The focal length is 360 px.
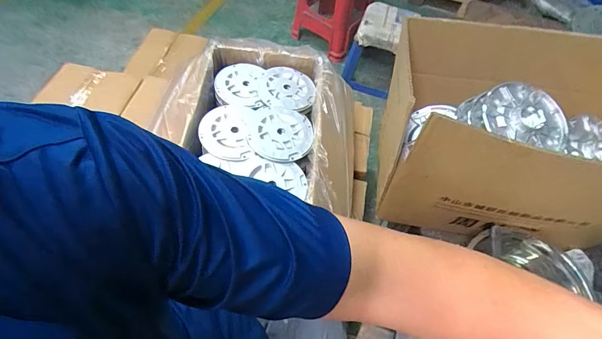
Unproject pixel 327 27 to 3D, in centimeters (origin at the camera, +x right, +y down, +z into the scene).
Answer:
(14.3, -78.2, 197.4)

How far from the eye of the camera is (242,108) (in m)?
0.774

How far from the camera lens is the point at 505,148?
515mm

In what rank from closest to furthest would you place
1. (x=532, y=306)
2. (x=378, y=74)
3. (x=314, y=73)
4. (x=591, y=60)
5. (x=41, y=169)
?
(x=41, y=169)
(x=532, y=306)
(x=591, y=60)
(x=314, y=73)
(x=378, y=74)

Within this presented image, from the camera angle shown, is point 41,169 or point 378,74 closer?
point 41,169

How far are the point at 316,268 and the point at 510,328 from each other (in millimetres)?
159

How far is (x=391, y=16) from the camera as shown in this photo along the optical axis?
1.608 m

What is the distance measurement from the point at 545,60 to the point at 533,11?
1467 millimetres

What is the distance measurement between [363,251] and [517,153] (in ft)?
1.198

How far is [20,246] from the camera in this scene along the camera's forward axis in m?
0.177

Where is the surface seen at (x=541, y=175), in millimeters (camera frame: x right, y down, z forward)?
(358, 9, 535)

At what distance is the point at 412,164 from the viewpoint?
24.34 inches

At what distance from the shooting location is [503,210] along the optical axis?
25.09 inches

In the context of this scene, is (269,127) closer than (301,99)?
Yes

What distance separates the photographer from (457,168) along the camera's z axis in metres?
0.592

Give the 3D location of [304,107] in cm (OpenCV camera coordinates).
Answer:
(0.7, -14.0, 81.1)

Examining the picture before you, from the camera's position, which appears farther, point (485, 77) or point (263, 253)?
point (485, 77)

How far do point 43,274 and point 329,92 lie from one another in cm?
67.0

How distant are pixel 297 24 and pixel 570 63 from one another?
1533 millimetres

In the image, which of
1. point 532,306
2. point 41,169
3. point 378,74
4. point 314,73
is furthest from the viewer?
point 378,74

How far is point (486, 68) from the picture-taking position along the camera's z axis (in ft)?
2.309

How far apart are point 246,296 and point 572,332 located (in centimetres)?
24.5

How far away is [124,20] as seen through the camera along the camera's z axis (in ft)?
6.770
